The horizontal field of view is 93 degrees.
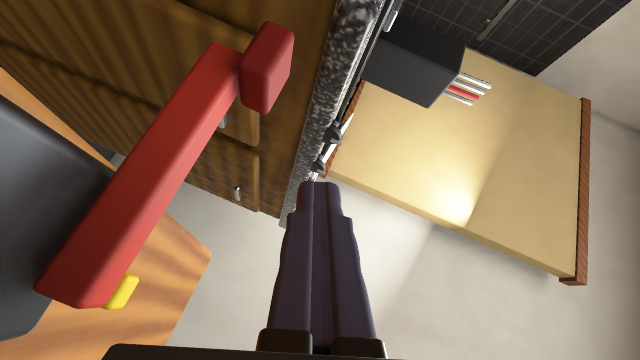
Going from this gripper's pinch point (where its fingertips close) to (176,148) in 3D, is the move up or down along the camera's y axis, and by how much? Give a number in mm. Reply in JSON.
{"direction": "up", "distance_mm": 22}

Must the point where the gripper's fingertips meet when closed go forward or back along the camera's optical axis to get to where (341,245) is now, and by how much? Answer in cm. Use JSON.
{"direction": "back", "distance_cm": 5.9}

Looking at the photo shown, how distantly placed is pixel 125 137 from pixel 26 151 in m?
0.938

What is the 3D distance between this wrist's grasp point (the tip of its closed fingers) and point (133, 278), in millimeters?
121

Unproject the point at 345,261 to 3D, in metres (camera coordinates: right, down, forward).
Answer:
(0.008, 0.027, 0.101)

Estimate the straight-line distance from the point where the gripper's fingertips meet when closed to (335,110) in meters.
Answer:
0.283

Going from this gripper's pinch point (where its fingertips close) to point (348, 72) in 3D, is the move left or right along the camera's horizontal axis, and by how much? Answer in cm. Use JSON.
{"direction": "right", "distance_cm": 3.4}

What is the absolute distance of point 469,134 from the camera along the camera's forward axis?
1674 millimetres

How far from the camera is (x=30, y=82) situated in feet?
2.542

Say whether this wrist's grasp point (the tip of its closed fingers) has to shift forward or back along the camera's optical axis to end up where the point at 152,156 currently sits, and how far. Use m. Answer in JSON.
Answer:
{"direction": "back", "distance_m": 0.039}

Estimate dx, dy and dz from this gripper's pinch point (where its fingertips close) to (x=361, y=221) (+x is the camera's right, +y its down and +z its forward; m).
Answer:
(0.215, 0.205, 1.410)

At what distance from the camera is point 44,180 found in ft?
0.330

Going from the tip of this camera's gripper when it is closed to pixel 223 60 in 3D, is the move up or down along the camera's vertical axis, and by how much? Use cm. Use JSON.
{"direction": "up", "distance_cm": 6.8}

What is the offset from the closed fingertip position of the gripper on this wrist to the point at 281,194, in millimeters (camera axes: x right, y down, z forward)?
(-112, 34, 731)

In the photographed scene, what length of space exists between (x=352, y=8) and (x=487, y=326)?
5.589ft

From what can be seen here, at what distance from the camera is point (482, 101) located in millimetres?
1776

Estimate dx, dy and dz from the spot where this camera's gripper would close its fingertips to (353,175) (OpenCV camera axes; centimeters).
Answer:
(16.1, -3.0, 129.2)

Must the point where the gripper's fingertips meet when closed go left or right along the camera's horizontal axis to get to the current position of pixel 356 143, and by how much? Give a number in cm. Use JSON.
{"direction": "right", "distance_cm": 18.2}

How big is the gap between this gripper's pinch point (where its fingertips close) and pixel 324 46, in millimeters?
255

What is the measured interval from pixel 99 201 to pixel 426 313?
63.50 inches
